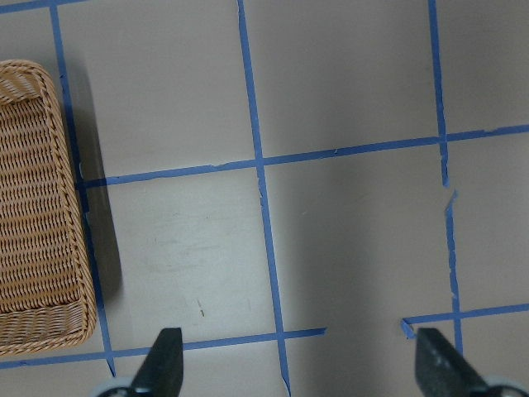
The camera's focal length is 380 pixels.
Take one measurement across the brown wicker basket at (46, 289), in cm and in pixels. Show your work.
Real span ≈ 32.1 cm
Opposite edges: (47, 74), (47, 348)
Span in the image = 348 - 74 = 274 px
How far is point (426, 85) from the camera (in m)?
0.491
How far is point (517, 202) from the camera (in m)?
0.503
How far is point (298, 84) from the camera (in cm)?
49.4
